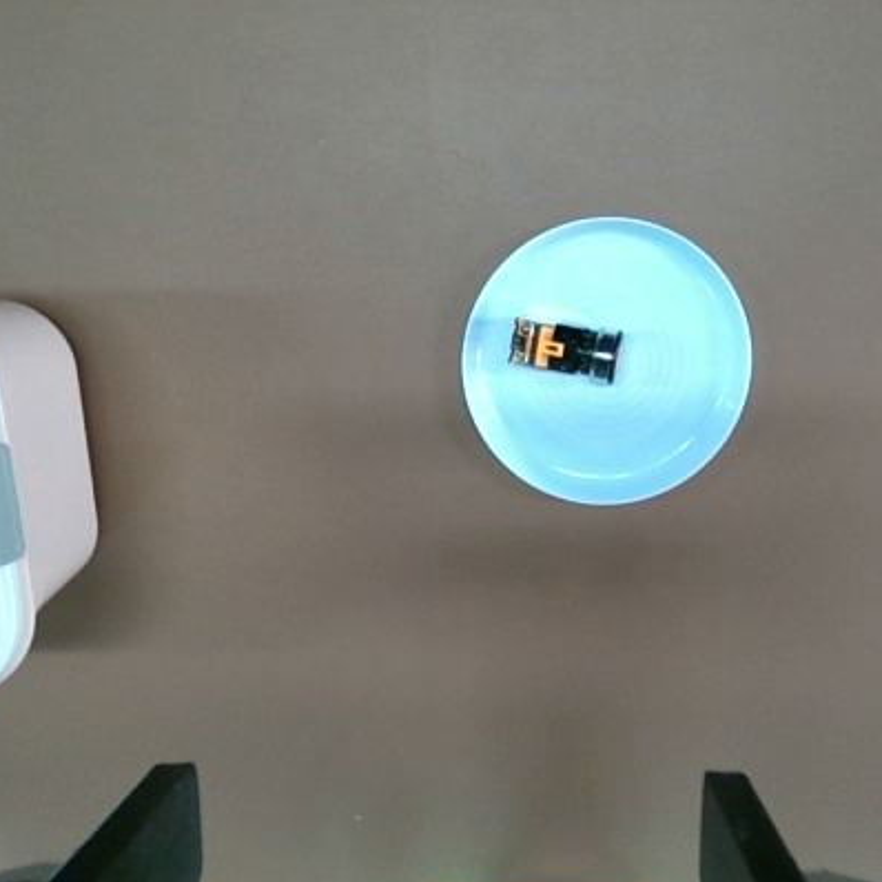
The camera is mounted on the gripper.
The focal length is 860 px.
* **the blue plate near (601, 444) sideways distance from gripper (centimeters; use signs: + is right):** +7.2
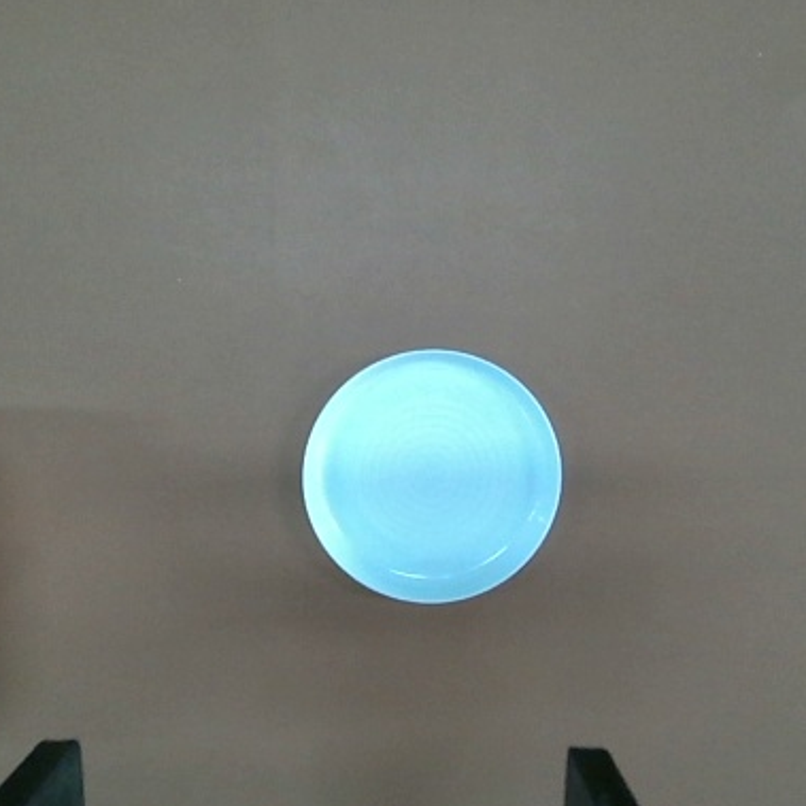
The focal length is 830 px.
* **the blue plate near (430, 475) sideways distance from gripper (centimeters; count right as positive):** +4.7
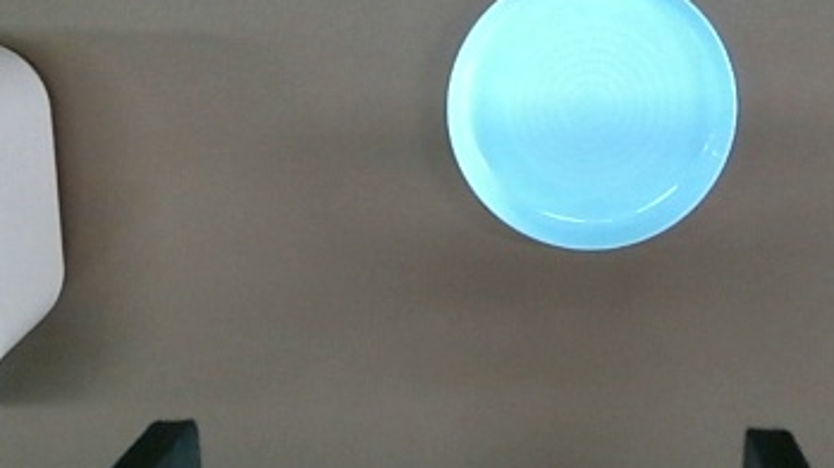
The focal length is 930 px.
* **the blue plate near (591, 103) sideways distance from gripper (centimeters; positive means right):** +4.7
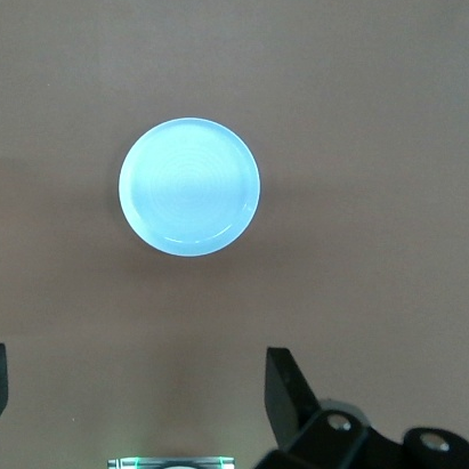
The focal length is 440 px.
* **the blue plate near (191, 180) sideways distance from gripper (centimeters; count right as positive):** +4.4
